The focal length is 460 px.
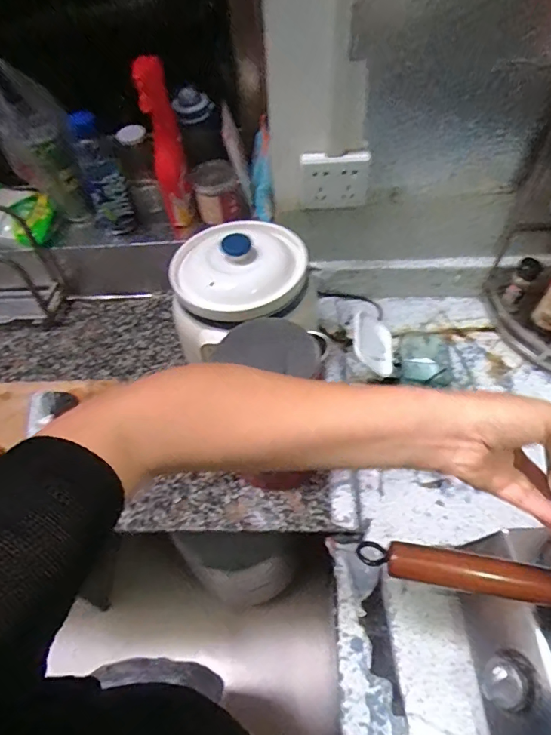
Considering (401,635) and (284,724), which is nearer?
(401,635)

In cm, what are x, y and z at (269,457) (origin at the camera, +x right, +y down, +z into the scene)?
(-0.3, 5.6, 28.5)

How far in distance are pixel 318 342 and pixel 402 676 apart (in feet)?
1.343

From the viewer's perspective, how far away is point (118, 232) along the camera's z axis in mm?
857

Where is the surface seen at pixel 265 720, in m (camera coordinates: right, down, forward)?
(-0.025, 0.860, 1.126)

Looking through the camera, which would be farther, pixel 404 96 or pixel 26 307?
pixel 26 307

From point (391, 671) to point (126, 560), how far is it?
871mm

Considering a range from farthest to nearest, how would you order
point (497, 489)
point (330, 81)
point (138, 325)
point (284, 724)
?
point (284, 724)
point (138, 325)
point (330, 81)
point (497, 489)

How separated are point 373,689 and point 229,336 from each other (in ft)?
1.509

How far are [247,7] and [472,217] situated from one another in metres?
0.531

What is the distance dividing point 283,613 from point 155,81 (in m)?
1.234

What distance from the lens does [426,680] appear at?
0.539 m

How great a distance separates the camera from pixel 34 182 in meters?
0.948

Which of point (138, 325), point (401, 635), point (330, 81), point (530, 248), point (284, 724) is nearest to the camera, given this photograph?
point (401, 635)

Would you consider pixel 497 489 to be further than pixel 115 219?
No

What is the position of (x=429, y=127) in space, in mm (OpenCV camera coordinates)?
(228, -357, 685)

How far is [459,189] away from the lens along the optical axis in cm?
77.5

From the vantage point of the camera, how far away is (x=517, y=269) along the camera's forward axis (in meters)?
0.833

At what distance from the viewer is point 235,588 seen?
1005 millimetres

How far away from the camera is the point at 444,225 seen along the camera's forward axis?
0.833 metres

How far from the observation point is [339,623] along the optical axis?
0.589m

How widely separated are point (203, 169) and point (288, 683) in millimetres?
1197

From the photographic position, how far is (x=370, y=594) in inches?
24.20
